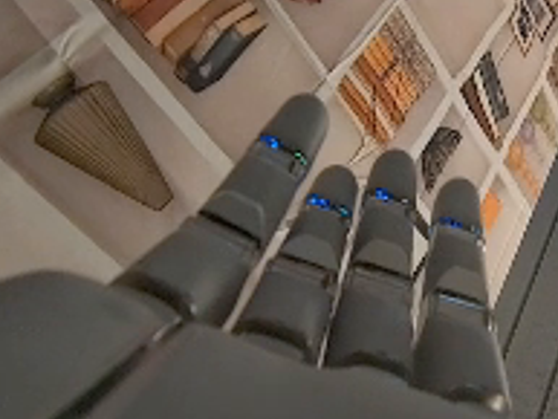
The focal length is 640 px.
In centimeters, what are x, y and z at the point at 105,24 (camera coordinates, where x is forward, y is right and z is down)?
(66.6, -14.6, -15.7)

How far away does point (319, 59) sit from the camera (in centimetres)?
80.0

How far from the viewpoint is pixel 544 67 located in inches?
43.73

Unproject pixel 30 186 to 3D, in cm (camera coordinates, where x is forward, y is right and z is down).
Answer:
(63.1, -19.6, -1.8)

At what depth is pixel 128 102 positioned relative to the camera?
0.67 metres

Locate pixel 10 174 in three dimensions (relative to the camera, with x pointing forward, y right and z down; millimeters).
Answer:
(625, -208, -26)

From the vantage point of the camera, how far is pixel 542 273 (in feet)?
6.31

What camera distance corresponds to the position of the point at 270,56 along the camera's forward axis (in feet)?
2.50

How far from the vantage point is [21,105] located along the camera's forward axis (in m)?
0.63

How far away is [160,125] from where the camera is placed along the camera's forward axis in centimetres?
68.7

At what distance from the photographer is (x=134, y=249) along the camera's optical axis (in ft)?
2.20

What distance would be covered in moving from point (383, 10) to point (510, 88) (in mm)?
303

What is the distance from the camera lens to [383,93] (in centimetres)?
85.4
